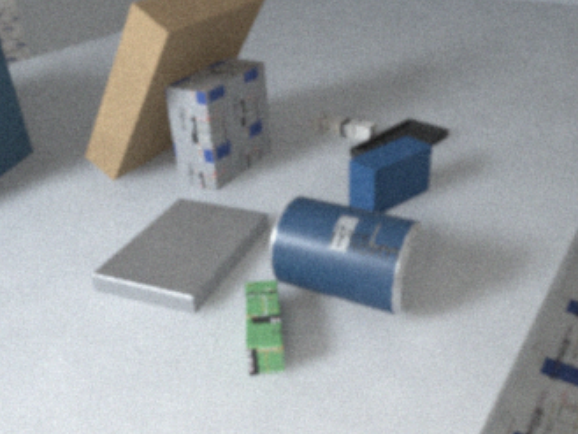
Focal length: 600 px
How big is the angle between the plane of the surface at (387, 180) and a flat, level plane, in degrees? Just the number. 90
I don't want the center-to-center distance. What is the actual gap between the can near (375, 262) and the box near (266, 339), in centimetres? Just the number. 0.6
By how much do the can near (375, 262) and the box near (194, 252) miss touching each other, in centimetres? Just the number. 4.8
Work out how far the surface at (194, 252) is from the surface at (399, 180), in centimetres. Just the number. 21.7
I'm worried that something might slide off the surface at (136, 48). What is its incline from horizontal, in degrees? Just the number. 90
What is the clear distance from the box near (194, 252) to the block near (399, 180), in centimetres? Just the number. 9.0
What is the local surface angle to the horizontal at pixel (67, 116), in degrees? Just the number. 0
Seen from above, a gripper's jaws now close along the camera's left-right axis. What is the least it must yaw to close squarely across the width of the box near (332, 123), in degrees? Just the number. 58
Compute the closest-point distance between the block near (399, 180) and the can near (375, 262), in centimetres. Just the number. 8.0
